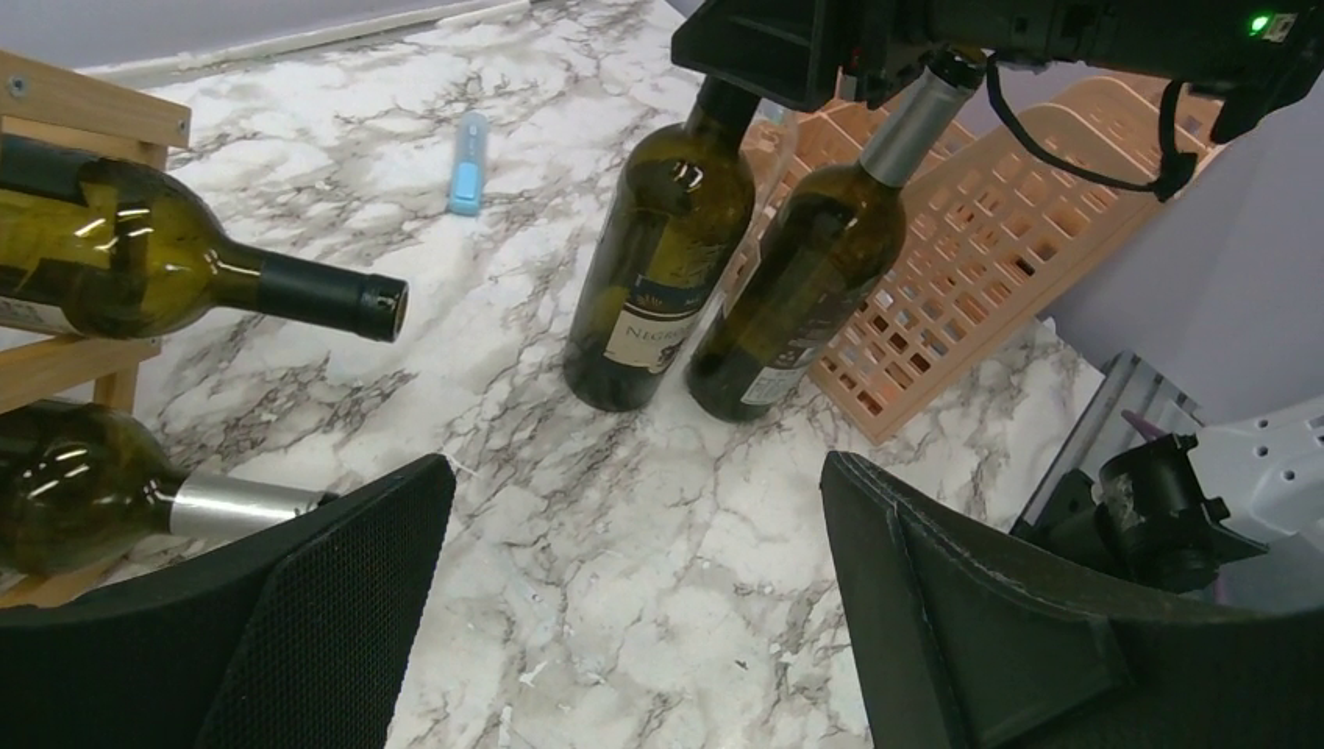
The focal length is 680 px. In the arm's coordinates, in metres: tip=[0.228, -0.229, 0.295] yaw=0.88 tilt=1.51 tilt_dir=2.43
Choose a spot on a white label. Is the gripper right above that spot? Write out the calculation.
White label: at (30, 315)
Spot straight below the gripper: (497, 709)
Gap right in the image ≈ -0.207 m
Gap up in the image ≈ 0.101 m
Image right, in the arm's axes = (cos(yaw), sin(yaw)) = (cos(0.88), sin(0.88)) = (0.637, 0.771)
Image up, in the arm's axes = (-sin(yaw), cos(yaw)) = (-0.771, 0.637)
Move = gap right · image right + gap up · image up = -0.207 · (0.637, 0.771) + 0.101 · (-0.771, 0.637) = (-0.210, -0.095) m
Goal = tip + move = (0.228, -0.229) + (-0.210, -0.095) = (0.018, -0.324) m
Distance to move = √((-0.210)² + (-0.095)²) = 0.230 m
Lined up (within 0.02 m)? 0.230 ≥ 0.02, so no
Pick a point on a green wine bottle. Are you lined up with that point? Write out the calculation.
Green wine bottle: at (834, 237)
Spot straight below the gripper: (497, 709)
Gap right in the image ≈ 0.131 m
Gap up in the image ≈ 0.207 m
Image right, in the arm's axes = (cos(yaw), sin(yaw)) = (cos(0.88), sin(0.88)) = (0.637, 0.771)
Image up, in the arm's axes = (-sin(yaw), cos(yaw)) = (-0.771, 0.637)
Move = gap right · image right + gap up · image up = 0.131 · (0.637, 0.771) + 0.207 · (-0.771, 0.637) = (-0.076, 0.233) m
Goal = tip + move = (0.228, -0.229) + (-0.076, 0.233) = (0.152, 0.004) m
Distance to move = √((-0.076)² + 0.233²) = 0.245 m
Lined up (within 0.02 m)? 0.245 ≥ 0.02, so no
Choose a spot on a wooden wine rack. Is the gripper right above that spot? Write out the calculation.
Wooden wine rack: at (71, 110)
Spot straight below the gripper: (497, 709)
Gap right in the image ≈ -0.198 m
Gap up in the image ≈ 0.153 m
Image right, in the arm's axes = (cos(yaw), sin(yaw)) = (cos(0.88), sin(0.88)) = (0.637, 0.771)
Image up, in the arm's axes = (-sin(yaw), cos(yaw)) = (-0.771, 0.637)
Move = gap right · image right + gap up · image up = -0.198 · (0.637, 0.771) + 0.153 · (-0.771, 0.637) = (-0.244, -0.055) m
Goal = tip + move = (0.228, -0.229) + (-0.244, -0.055) = (-0.016, -0.284) m
Distance to move = √((-0.244)² + (-0.055)²) = 0.250 m
Lined up (within 0.02 m)? 0.250 ≥ 0.02, so no
